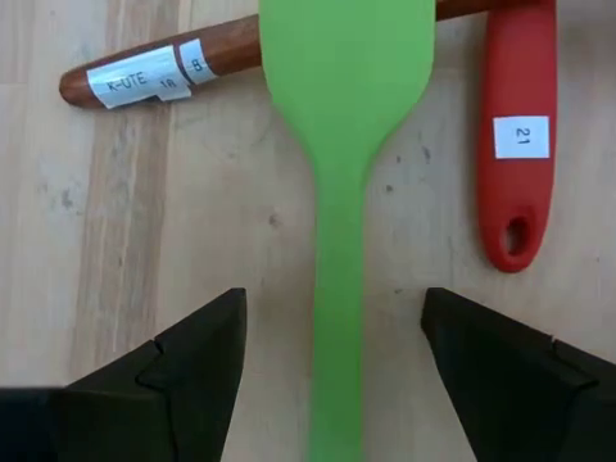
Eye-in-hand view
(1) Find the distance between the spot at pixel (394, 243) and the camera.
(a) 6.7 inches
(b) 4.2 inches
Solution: b
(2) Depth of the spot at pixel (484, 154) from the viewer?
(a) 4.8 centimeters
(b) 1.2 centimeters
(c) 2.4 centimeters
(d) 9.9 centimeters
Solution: d
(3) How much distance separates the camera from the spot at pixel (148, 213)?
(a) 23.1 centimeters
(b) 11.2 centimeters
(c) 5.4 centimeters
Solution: b
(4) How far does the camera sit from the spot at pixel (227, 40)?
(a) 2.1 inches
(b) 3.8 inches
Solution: b
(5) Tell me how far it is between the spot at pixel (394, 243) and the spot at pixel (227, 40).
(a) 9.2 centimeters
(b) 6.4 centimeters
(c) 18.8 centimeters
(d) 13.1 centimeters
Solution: b
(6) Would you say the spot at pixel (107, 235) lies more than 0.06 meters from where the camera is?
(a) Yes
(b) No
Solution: a
